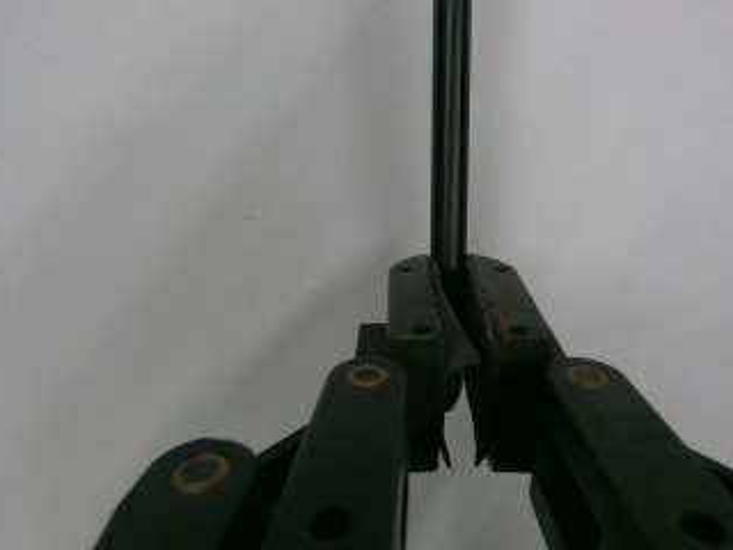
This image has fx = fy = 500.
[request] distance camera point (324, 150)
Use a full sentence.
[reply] Along the camera's viewing axis, point (324, 150) is 4.9 in out.
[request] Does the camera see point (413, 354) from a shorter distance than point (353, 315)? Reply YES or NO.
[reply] YES
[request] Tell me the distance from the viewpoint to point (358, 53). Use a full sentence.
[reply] In camera coordinates, point (358, 53) has a depth of 4.9 in.
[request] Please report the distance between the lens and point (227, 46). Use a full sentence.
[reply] The distance between the lens and point (227, 46) is 5.0 in.
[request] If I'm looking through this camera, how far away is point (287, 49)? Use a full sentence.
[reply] Point (287, 49) is at a depth of 4.9 in.
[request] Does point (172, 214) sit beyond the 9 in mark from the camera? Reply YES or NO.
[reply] NO
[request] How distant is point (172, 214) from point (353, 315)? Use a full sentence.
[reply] Measured point to point, point (353, 315) and point (172, 214) are 2.0 in apart.
